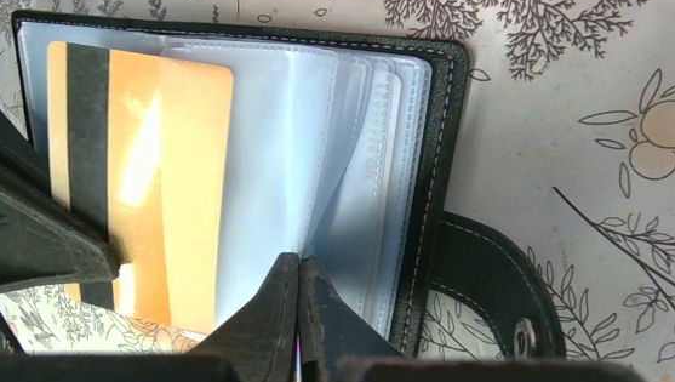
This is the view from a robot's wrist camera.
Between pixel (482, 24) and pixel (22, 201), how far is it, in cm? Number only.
13.5

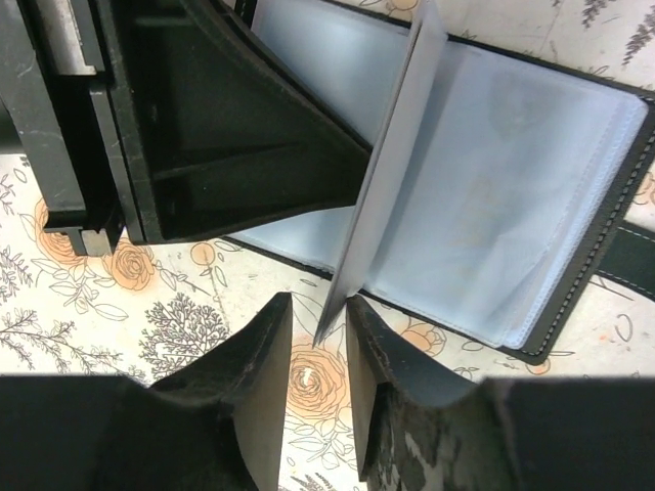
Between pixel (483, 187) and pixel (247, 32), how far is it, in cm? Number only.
10.0

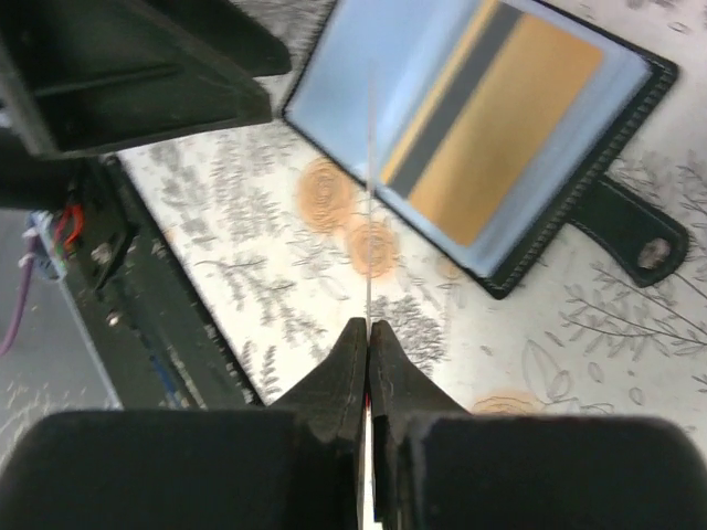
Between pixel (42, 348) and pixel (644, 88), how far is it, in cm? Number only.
49.8

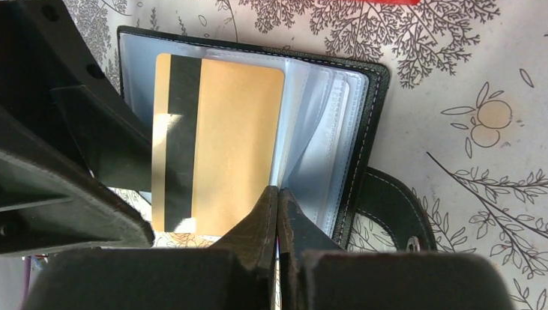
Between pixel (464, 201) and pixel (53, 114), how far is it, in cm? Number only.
19.3

